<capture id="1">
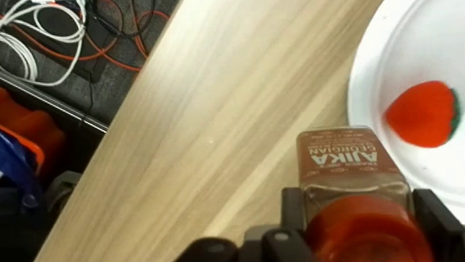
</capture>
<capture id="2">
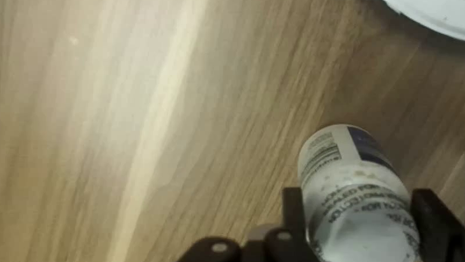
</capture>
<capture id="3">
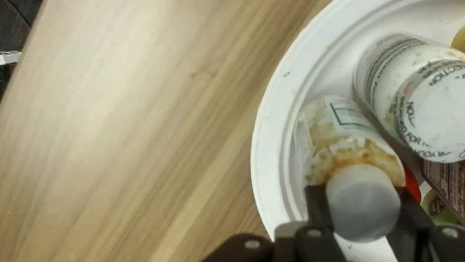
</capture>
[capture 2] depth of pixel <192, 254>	11.5 cm
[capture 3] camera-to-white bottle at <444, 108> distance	15.5 cm
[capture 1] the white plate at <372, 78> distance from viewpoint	28.3 cm
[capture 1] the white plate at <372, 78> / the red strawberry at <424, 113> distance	4.7 cm
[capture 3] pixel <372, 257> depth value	27.2 cm
